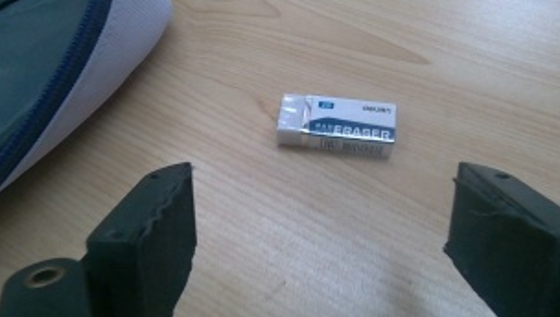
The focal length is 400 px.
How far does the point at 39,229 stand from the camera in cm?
14.3

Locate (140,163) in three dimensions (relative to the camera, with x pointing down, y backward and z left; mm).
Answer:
(2, -155, 53)

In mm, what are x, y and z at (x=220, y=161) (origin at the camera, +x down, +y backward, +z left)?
(1, -153, 23)

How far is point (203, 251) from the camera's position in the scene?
0.136 meters

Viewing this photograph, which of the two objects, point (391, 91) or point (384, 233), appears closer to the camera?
point (384, 233)

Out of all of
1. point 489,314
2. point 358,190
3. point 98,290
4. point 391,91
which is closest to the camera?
point 98,290

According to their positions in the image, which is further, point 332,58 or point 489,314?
point 332,58

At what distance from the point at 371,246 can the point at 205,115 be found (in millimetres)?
83

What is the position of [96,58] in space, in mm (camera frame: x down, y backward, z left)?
(-33, -134, 61)

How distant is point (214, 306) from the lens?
0.416 feet

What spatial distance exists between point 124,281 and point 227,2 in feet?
0.537

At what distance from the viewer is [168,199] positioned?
3.16 inches

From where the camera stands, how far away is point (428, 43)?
178 mm

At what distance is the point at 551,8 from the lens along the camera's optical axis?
0.184 meters

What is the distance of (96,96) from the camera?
0.144 metres

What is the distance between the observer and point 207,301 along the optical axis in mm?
128

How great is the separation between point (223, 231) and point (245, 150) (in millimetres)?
33

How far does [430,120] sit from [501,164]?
0.031m

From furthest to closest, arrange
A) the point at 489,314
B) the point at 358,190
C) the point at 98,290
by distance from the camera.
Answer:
the point at 358,190
the point at 489,314
the point at 98,290

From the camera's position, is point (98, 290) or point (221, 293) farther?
point (221, 293)

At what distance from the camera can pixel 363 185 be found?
14.5 cm

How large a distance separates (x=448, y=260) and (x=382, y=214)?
0.085ft

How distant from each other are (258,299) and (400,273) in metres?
0.047
